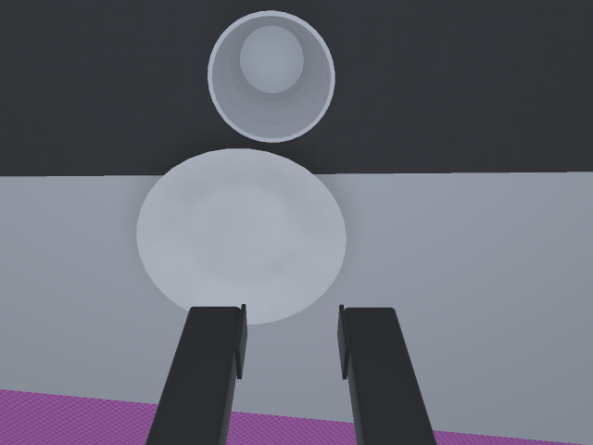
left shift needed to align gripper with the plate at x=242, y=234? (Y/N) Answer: Y
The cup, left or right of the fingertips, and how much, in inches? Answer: 0.8 left
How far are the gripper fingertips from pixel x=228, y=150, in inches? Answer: 11.7
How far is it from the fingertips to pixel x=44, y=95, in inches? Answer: 14.8
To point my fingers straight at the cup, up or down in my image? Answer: up
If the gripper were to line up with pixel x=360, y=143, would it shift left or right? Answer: right
